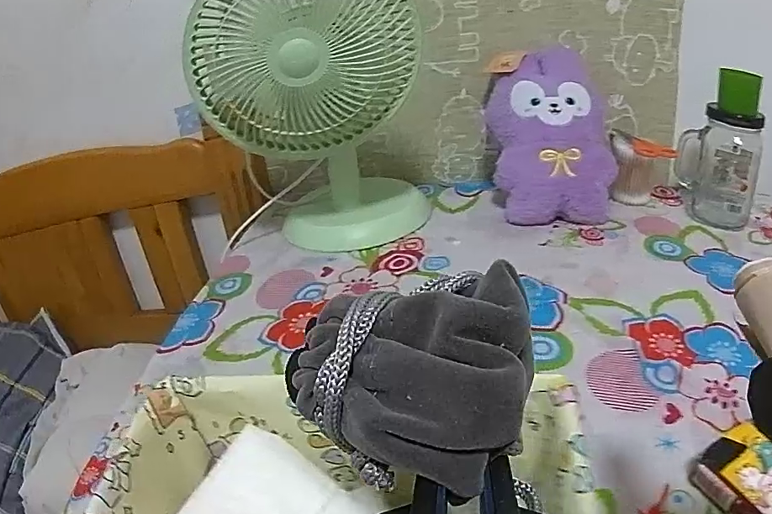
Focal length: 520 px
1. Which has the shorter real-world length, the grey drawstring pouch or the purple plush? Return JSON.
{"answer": "grey drawstring pouch"}
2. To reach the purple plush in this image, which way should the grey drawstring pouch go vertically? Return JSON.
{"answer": "up"}
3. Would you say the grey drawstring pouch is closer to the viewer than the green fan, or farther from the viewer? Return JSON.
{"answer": "closer"}
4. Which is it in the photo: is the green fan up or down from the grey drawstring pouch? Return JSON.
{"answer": "up"}
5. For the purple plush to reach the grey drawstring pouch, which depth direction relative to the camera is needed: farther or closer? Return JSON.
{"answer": "closer"}
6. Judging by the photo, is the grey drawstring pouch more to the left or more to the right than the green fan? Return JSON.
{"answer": "right"}
